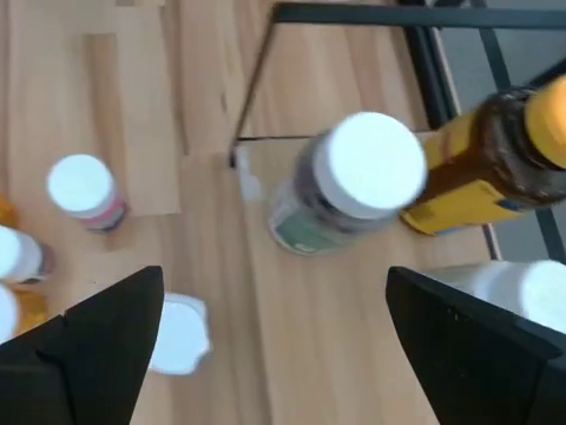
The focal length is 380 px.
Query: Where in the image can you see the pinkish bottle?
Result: [87, 191]
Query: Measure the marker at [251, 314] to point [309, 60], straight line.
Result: I can't spot any marker.
